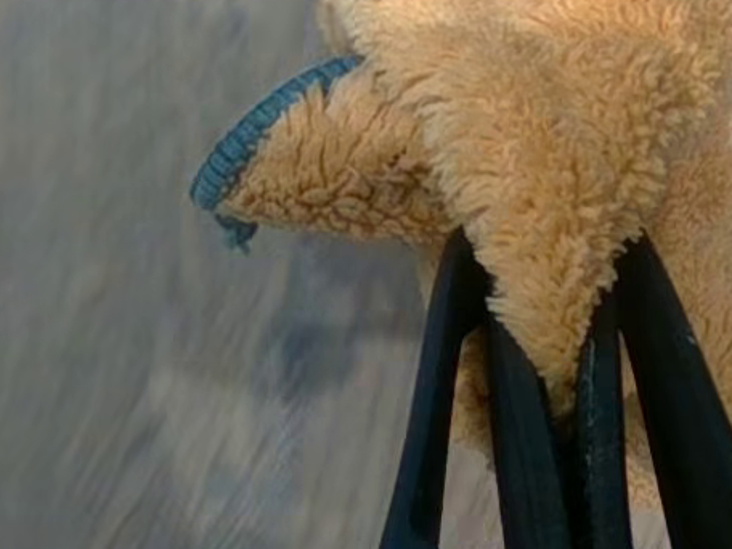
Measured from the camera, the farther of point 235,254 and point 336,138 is point 235,254.
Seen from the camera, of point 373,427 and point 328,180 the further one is point 373,427.
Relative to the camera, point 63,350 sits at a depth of 39.1 cm.
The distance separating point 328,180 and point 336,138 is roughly 0.7 cm.
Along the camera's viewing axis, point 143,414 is 39.4 cm out.
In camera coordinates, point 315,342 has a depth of 37.8 cm.
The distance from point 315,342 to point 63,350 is 9.4 cm.
